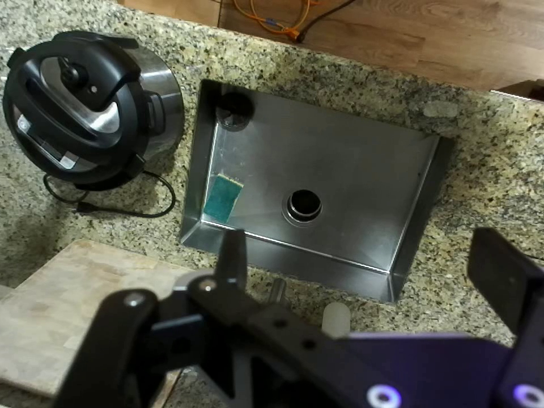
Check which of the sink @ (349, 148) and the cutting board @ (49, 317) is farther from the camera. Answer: The sink
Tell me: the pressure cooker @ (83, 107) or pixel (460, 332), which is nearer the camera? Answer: The pressure cooker @ (83, 107)
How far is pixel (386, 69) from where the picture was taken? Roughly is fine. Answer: 30 in
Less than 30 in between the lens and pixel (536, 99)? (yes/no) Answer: No
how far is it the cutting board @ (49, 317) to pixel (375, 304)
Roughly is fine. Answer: 26 in
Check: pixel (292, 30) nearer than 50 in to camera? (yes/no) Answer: No
